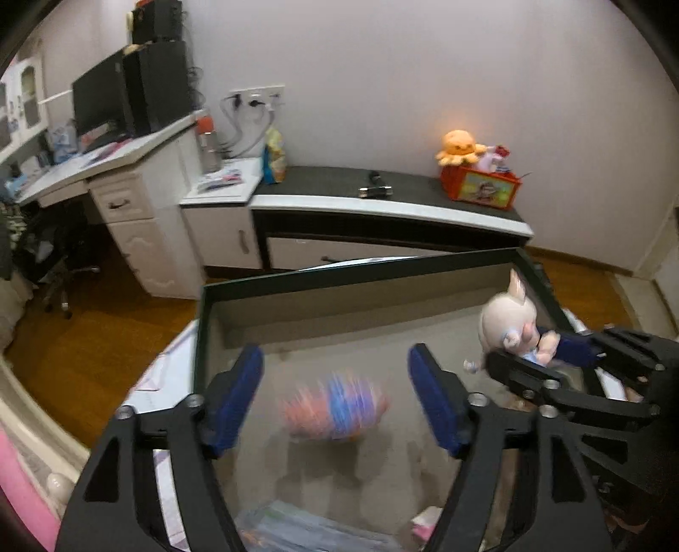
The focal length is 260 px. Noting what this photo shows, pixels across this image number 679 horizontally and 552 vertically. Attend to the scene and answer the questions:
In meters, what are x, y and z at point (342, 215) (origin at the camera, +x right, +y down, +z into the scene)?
(0.034, -0.225, 0.907)

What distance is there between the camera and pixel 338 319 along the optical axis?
0.213 m

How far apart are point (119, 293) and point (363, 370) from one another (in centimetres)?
150.1

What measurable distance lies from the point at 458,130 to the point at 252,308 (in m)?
1.199

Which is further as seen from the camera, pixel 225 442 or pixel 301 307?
pixel 301 307

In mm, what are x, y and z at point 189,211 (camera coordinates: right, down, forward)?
(-564, -269, 896)

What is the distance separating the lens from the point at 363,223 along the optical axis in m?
0.928

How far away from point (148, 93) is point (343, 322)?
1026mm

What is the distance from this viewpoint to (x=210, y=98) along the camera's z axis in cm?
87.9

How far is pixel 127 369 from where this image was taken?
82.4cm

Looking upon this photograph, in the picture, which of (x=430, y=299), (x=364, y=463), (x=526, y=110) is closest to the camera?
(x=364, y=463)

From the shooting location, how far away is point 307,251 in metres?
1.041

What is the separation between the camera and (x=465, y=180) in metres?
0.915

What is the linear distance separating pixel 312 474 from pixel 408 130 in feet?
3.929

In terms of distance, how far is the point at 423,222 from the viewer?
35.01 inches

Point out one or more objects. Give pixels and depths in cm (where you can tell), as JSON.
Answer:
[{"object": "doll", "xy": [514, 327], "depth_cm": 11.2}, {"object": "flat plastic pack", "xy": [306, 527]}, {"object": "dark-rimmed cardboard box", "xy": [340, 276], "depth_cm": 18.6}]

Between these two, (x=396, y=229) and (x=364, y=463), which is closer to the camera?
(x=364, y=463)

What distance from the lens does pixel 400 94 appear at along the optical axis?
33.98 inches
